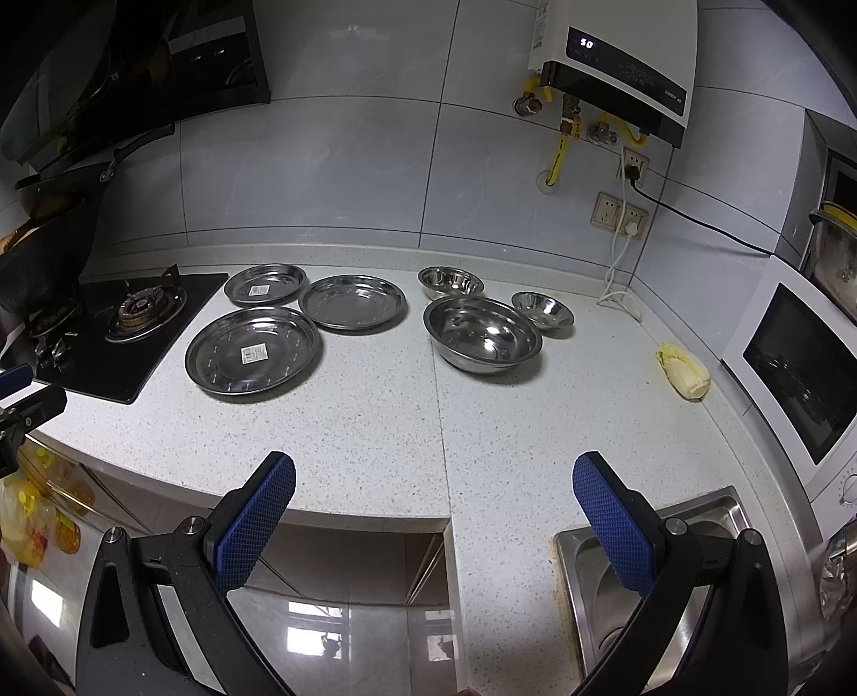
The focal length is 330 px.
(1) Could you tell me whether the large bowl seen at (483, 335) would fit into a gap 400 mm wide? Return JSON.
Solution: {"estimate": true}
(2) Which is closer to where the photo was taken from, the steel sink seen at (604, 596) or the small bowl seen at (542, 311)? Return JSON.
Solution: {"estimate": "steel sink"}
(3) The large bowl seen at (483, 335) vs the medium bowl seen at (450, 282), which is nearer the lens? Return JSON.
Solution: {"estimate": "large bowl"}
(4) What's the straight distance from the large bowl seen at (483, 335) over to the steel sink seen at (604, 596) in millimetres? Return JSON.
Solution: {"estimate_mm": 426}
